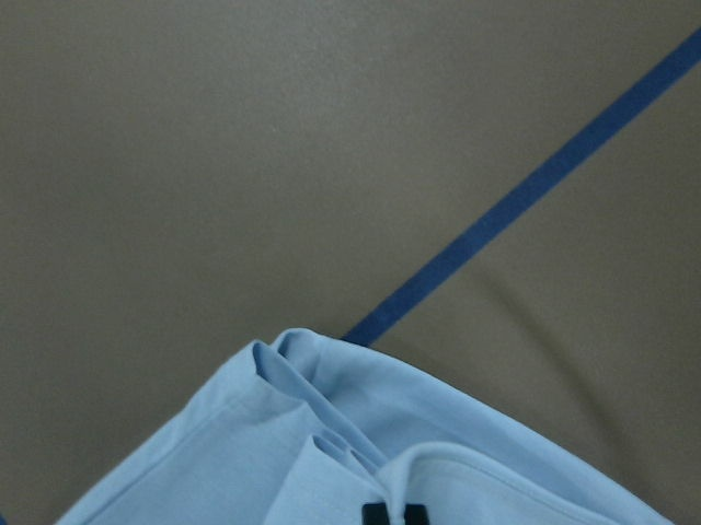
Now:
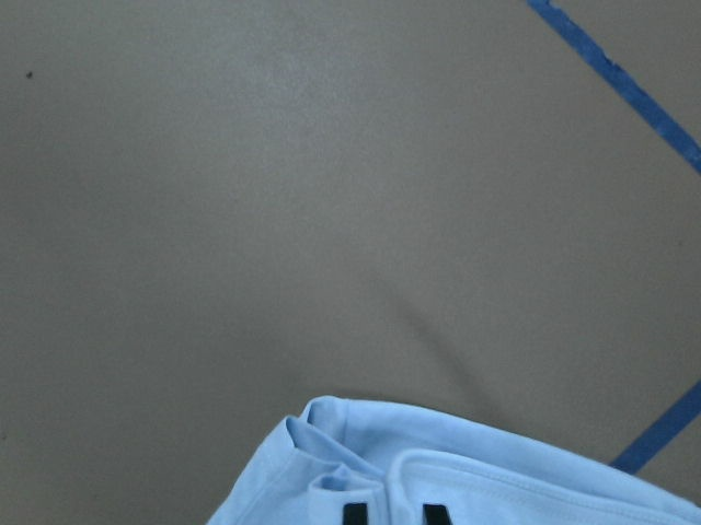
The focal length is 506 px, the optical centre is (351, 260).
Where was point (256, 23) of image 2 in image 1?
out of view
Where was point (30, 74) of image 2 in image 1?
out of view
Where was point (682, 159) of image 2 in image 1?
out of view
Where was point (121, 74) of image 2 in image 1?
out of view
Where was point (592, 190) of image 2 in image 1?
out of view
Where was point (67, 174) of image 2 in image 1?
out of view
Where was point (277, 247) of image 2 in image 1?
out of view
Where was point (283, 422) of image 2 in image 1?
moved
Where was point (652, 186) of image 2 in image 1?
out of view
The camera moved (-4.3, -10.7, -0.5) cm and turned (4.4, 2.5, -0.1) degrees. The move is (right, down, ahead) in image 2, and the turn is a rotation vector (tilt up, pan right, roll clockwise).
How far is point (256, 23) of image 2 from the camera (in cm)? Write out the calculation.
Match in image 1: out of view, so can't triangulate
Estimated depth ≈ 25.4 cm
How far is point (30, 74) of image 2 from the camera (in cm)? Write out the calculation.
Match in image 1: out of view, so can't triangulate
Estimated depth ≈ 25.7 cm
